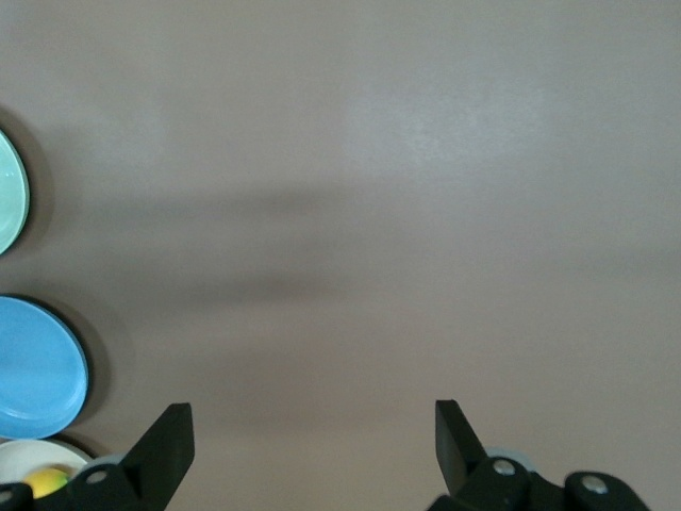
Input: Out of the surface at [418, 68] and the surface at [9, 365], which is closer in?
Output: the surface at [418, 68]
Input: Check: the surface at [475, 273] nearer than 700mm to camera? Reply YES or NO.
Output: YES
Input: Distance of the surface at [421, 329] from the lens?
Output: 495mm
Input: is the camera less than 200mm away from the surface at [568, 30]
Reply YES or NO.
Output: NO
